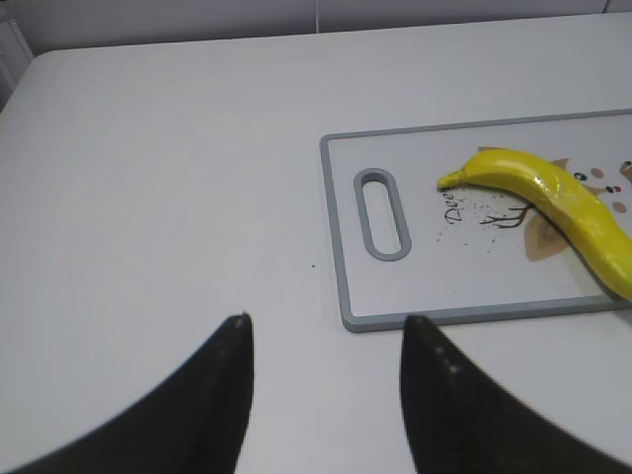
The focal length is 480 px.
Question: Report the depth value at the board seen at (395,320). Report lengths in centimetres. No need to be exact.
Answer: about 37 cm

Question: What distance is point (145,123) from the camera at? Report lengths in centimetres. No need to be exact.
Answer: about 55 cm

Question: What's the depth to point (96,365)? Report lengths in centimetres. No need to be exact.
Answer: about 37 cm

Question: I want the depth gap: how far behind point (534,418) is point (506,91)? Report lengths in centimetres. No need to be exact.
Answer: about 48 cm

